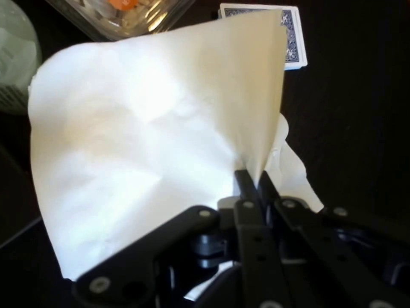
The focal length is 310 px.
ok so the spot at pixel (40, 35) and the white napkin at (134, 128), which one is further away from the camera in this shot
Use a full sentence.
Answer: Between the spot at pixel (40, 35) and the white napkin at (134, 128), the more distant from the lens is the spot at pixel (40, 35).
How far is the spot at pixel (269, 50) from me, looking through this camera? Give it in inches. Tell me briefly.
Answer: The spot at pixel (269, 50) sits 6.7 inches from the camera.
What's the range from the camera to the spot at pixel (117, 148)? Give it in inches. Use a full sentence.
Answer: The camera depth at the spot at pixel (117, 148) is 6.5 inches.
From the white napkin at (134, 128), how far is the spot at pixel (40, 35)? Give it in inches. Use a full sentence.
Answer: The real-world distance between the white napkin at (134, 128) and the spot at pixel (40, 35) is approximately 5.8 inches.
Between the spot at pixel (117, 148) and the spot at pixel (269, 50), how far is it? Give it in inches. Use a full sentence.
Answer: In the real scene, the spot at pixel (269, 50) and the spot at pixel (117, 148) are separated by 3.8 inches, point to point.
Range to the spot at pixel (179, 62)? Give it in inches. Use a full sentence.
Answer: The distance between the lens and the spot at pixel (179, 62) is 6.5 inches.
